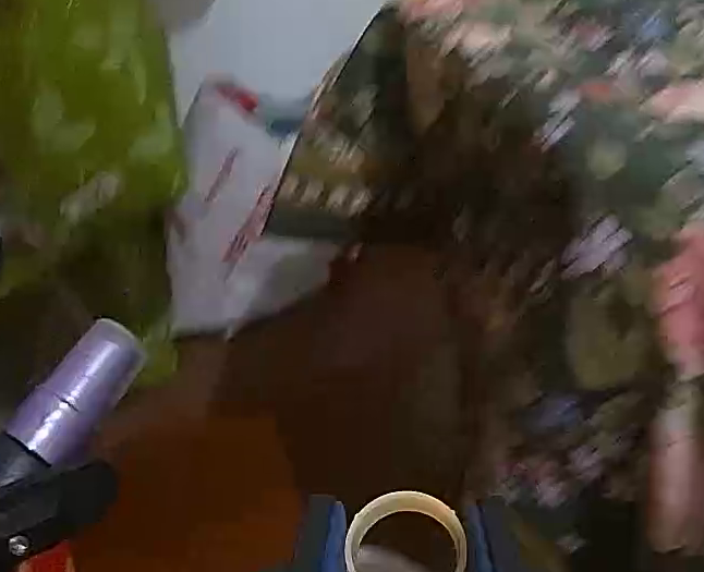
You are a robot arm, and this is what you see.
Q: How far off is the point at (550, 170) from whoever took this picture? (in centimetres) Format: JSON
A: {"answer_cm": 27.9}
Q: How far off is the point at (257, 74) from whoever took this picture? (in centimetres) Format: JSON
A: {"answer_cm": 102.6}
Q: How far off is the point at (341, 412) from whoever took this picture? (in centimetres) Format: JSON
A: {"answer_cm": 79.7}
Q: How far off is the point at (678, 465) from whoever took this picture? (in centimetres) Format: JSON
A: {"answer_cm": 22.3}
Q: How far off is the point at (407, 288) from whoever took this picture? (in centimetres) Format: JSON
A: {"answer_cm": 89.9}
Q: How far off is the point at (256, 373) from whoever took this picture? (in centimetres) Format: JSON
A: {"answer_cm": 86.2}
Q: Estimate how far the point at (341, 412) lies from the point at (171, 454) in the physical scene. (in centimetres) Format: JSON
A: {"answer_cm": 22.5}
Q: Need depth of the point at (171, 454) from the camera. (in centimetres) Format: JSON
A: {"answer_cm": 81.1}
